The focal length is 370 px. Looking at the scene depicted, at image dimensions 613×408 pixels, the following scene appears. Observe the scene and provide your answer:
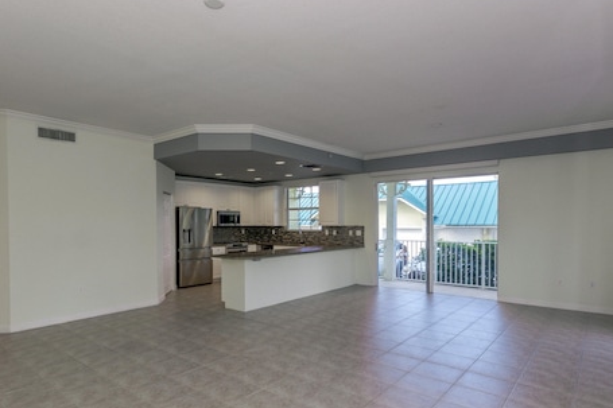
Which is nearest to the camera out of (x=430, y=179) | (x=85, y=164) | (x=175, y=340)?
(x=175, y=340)

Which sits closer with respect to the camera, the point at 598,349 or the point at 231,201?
the point at 598,349

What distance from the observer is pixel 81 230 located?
190 inches

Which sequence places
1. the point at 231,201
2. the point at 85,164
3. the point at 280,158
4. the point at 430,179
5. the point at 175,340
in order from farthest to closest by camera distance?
1. the point at 231,201
2. the point at 430,179
3. the point at 280,158
4. the point at 85,164
5. the point at 175,340

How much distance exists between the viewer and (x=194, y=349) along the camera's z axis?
3.76m

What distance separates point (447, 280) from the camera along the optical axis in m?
8.17

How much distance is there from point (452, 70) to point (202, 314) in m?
4.31

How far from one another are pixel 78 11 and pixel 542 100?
4.72 m

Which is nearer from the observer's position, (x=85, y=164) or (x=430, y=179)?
(x=85, y=164)

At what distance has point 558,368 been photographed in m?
3.64

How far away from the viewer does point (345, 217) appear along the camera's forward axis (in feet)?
27.0

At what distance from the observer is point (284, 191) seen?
926 cm

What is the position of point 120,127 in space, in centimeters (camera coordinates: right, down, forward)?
(-266, -109, 507)

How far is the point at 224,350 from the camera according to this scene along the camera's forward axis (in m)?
3.75

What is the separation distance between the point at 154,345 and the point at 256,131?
3084mm

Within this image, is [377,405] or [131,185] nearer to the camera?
[377,405]

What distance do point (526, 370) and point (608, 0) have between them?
9.51 feet

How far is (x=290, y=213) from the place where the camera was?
9207 mm

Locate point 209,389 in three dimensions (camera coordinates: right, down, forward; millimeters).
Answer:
(-793, 1511, 2837)

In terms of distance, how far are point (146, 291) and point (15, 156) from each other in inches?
104

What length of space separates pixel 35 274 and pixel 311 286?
4424mm

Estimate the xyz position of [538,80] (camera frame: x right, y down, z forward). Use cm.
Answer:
(220, -118, 402)

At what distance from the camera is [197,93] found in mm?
3906
